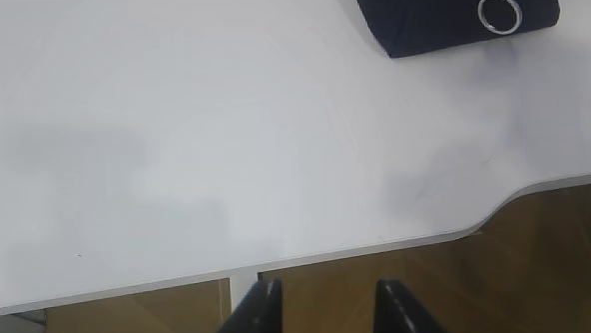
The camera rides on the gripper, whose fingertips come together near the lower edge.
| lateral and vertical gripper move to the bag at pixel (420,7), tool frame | right: 67 millimetres, up: 69 millimetres |
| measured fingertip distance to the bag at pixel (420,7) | 288 millimetres |
